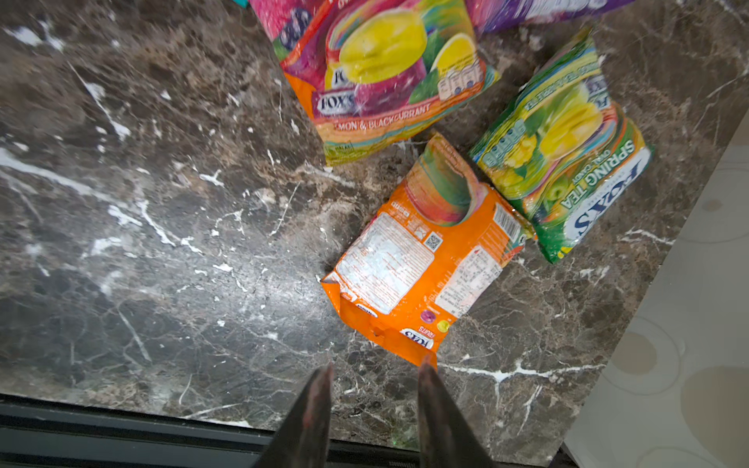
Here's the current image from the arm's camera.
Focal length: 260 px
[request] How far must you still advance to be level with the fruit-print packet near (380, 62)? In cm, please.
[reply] about 11.8 cm
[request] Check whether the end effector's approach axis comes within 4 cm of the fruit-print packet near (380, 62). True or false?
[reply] false
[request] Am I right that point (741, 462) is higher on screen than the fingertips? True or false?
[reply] false
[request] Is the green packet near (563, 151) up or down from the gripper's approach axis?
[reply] up
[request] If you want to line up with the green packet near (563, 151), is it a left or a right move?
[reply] right
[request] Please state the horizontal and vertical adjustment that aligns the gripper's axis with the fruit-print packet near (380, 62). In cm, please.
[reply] right 0.3 cm; up 10.3 cm
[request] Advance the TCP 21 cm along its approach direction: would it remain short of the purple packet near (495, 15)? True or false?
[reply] false
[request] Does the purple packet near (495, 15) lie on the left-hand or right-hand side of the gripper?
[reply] right
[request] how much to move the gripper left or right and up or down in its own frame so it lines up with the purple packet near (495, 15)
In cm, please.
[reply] right 8.3 cm; up 13.3 cm
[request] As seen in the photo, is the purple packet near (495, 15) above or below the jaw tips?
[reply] above
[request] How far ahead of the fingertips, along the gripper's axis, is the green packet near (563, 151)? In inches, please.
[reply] about 6.7 in
